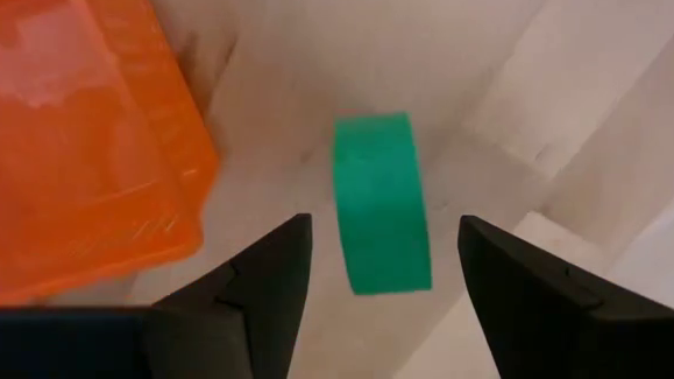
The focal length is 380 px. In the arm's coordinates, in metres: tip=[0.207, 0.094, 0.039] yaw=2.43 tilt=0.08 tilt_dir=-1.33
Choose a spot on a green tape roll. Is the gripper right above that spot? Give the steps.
Green tape roll: pixel (381, 202)
Where the gripper would land: (390, 233)
Offset right in the image ≈ -0.003 m
Offset up in the image ≈ 0.011 m
Image right, in the arm's axes = (cos(yaw), sin(yaw)) = (cos(2.43), sin(2.43)) = (-0.757, 0.653)
Image up, in the arm's axes = (-sin(yaw), cos(yaw)) = (-0.653, -0.757)
Move = offset right · image right + offset up · image up = -0.003 · (-0.757, 0.653) + 0.011 · (-0.653, -0.757) = (-0.005, -0.010) m
New position = tip + move = (0.207, 0.094) + (-0.005, -0.010) = (0.202, 0.084) m
Distance to move = √((-0.005)² + (-0.010)²) = 0.011 m
Lined up (within 0.02 m)? 0.011 < 0.02, so yes
